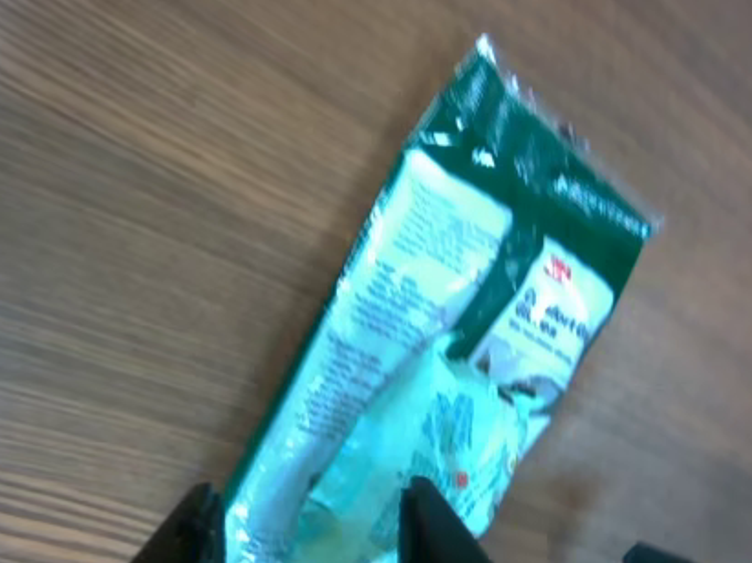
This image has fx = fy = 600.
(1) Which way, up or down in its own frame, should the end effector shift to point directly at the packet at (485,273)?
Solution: down
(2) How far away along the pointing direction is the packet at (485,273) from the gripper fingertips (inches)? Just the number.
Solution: 5.9
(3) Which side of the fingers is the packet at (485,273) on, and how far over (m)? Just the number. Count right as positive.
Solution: +0.070
